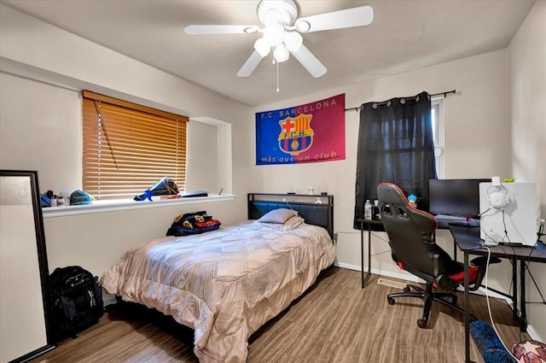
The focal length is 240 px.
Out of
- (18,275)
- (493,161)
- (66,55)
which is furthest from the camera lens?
(493,161)

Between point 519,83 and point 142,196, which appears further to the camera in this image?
point 142,196

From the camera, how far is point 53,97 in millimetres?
2207

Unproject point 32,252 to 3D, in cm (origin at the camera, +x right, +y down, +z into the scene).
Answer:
(-183, 54, 182)

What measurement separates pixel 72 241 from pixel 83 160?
2.70ft

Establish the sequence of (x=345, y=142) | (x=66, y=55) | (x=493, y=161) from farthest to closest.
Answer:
1. (x=345, y=142)
2. (x=493, y=161)
3. (x=66, y=55)

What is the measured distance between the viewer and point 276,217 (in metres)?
3.28

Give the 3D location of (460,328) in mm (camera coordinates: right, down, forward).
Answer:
(1537, 1205, 1952)

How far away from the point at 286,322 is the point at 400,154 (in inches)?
89.5

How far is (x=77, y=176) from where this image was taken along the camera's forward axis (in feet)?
7.84

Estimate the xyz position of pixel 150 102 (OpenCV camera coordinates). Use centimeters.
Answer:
(-142, -92, 276)

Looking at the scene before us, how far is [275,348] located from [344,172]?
231 centimetres

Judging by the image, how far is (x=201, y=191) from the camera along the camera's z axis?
342 cm

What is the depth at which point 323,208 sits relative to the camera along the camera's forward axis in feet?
11.1

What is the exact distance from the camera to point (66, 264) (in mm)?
2109

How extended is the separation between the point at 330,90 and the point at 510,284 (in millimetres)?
2984

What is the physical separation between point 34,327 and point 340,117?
3.69m

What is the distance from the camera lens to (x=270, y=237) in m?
2.62

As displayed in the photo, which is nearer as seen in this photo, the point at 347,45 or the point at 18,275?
the point at 18,275

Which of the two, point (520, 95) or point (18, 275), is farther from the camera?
point (520, 95)

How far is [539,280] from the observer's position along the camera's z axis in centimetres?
176

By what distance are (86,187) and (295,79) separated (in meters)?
2.67

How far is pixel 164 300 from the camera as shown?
1821mm
